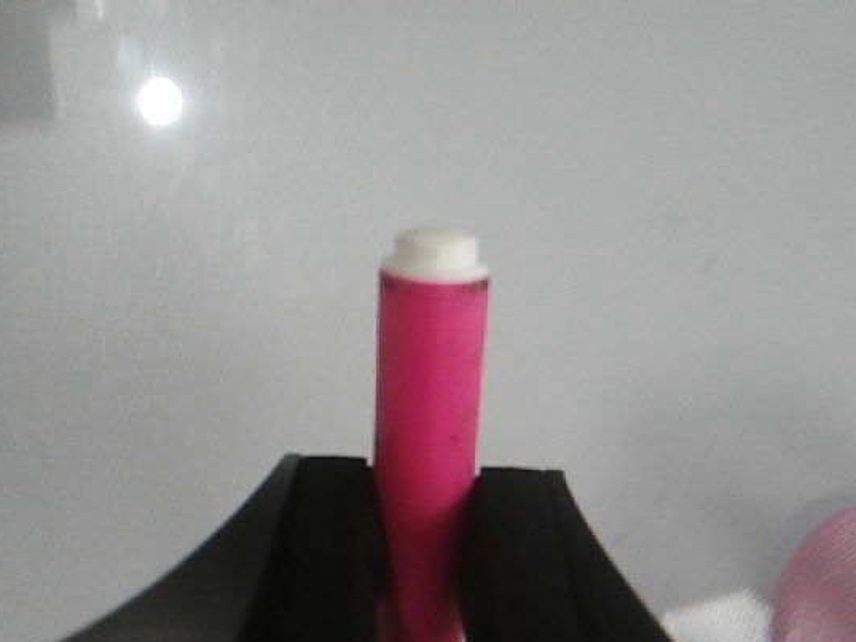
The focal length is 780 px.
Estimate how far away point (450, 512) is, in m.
0.11
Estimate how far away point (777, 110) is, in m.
0.25
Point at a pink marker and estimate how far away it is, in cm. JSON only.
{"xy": [432, 303], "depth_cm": 9.5}
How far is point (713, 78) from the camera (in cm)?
24.5
